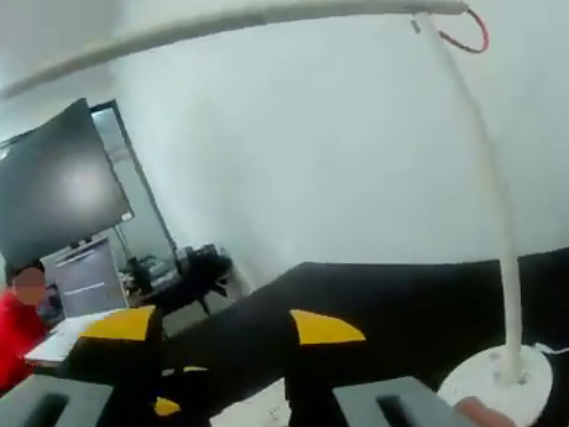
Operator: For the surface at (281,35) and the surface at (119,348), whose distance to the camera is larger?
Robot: the surface at (281,35)
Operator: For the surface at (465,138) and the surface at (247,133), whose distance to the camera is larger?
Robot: the surface at (247,133)
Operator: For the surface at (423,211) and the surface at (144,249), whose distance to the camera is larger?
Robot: the surface at (144,249)
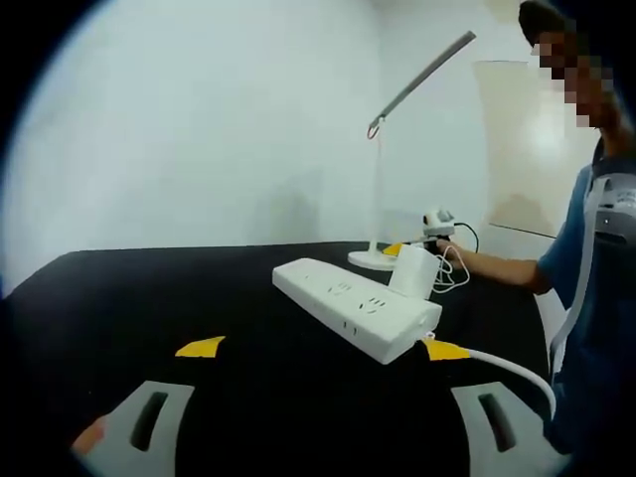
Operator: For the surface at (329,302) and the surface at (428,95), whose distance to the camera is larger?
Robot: the surface at (428,95)
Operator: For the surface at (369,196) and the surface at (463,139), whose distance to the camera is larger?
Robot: the surface at (369,196)
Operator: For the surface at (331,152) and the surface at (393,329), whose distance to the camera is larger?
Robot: the surface at (331,152)
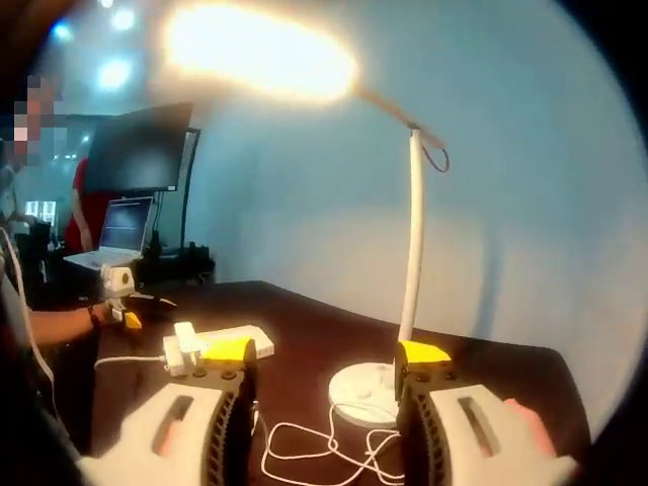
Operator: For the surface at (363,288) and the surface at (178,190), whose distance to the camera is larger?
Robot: the surface at (178,190)
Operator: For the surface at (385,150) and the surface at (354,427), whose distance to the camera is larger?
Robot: the surface at (385,150)
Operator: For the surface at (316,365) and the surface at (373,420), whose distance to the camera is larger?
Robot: the surface at (316,365)
